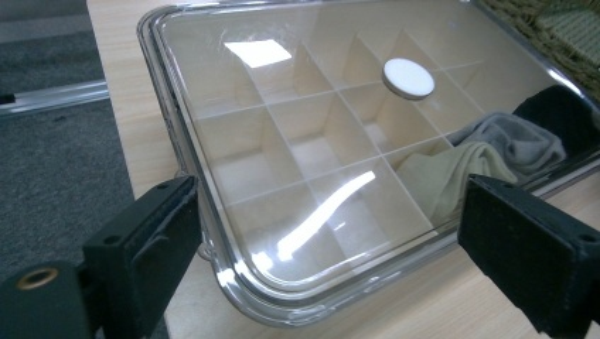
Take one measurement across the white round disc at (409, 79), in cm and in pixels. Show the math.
Physical span: about 3.4 cm
Edges: (384, 67), (432, 91)
Span in the image = sqrt((432 - 384)^2 + (91 - 67)^2) = 54 px
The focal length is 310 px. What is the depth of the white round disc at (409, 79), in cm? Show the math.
Distance from the camera = focal length * physical span / span in the image = 310 * 3.4 / 54 = 19.5 cm
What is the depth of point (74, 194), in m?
0.848
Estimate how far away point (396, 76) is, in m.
0.195
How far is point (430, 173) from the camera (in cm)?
18.8
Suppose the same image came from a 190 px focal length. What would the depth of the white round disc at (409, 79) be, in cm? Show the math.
Distance from the camera = focal length * physical span / span in the image = 190 * 3.4 / 54 = 12.0 cm
